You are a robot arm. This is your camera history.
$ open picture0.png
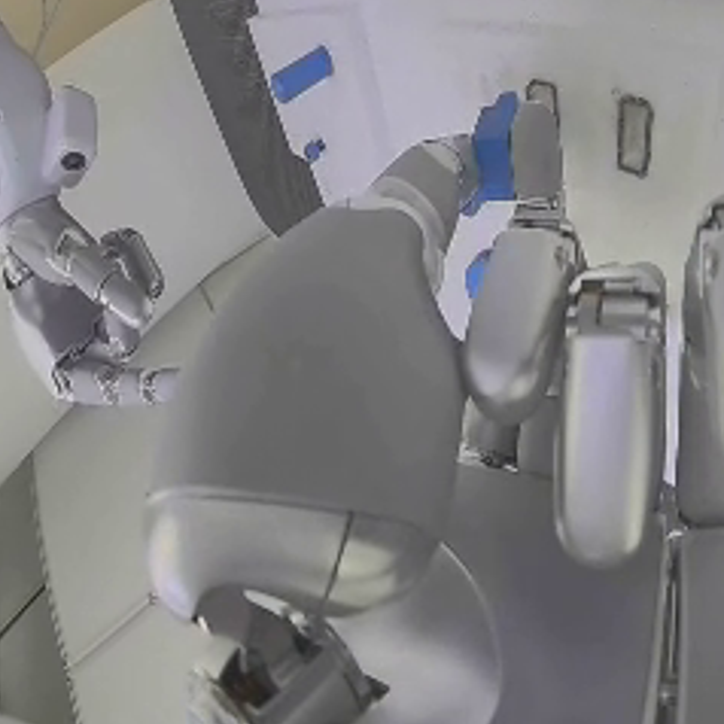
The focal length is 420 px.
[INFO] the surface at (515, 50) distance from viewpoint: 12.1 centimetres
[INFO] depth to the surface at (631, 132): 10.3 centimetres
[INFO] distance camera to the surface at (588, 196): 13.4 centimetres
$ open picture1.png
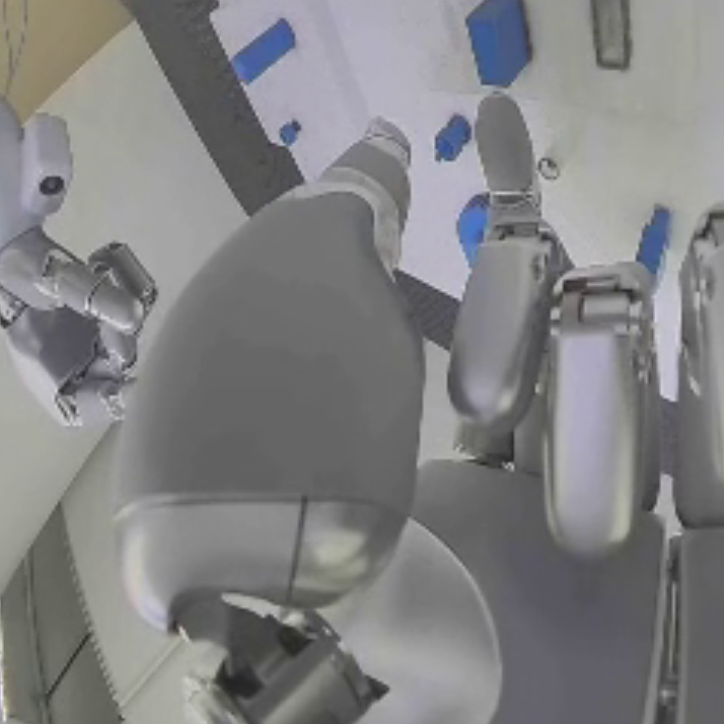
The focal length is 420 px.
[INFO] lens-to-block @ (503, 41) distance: 10.4 centimetres
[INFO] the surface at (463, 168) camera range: 19.8 centimetres
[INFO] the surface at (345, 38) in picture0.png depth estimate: 19.1 centimetres
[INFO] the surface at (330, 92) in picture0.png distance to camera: 23.5 centimetres
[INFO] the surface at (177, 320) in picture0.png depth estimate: 156.4 centimetres
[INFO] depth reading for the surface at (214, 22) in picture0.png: 38.1 centimetres
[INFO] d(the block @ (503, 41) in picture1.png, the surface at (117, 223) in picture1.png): 140.7 centimetres
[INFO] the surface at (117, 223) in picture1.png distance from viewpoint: 120.8 centimetres
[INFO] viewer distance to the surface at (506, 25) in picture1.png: 10.3 centimetres
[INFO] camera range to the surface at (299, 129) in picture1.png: 27.6 centimetres
